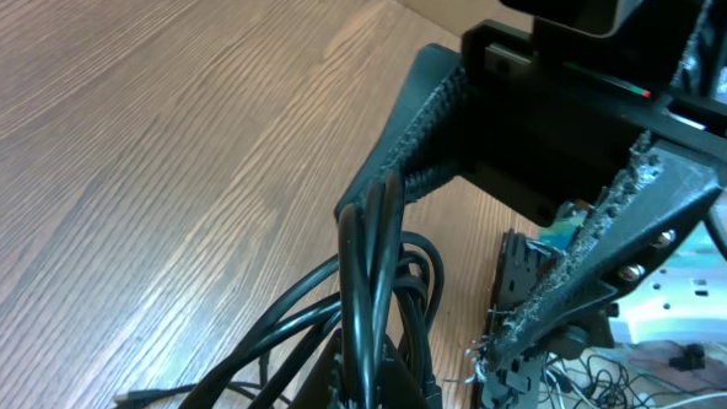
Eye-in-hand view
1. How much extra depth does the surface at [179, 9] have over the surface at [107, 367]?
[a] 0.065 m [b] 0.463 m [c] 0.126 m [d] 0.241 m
d
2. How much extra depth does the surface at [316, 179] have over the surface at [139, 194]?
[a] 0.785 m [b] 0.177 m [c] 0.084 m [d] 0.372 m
c
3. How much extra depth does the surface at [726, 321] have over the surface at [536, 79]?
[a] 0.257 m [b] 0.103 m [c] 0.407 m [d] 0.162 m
d
